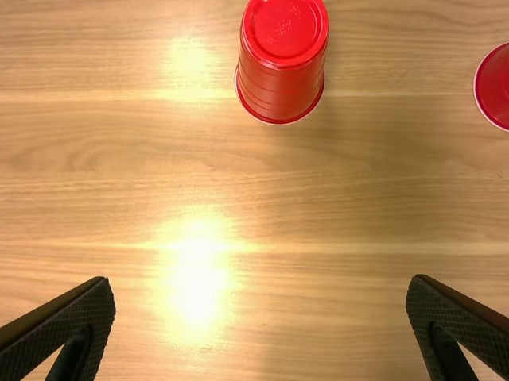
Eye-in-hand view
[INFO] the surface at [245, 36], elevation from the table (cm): 11.1
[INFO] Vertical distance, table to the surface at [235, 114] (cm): 0.0
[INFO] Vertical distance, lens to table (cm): 33.2
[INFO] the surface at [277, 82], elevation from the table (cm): 8.9
